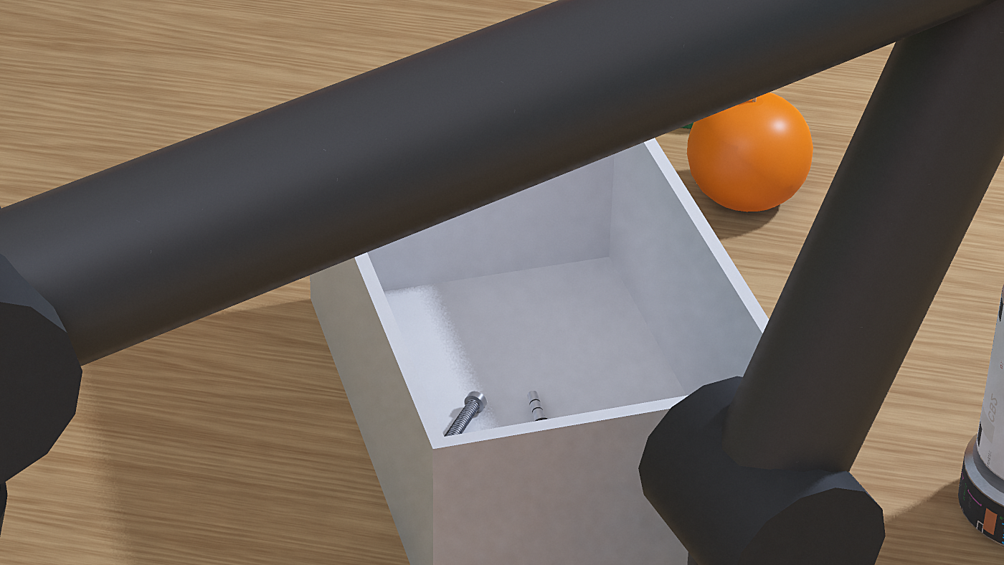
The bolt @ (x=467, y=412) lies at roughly 1.4 meters from the camera.
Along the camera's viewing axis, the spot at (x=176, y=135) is 1.6 meters out.
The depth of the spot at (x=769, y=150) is 1.5 meters.
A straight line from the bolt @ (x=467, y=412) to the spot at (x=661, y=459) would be 0.3 meters long.
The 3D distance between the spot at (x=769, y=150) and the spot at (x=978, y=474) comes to 0.3 meters.
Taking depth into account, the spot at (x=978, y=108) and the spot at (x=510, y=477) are 0.3 meters apart.
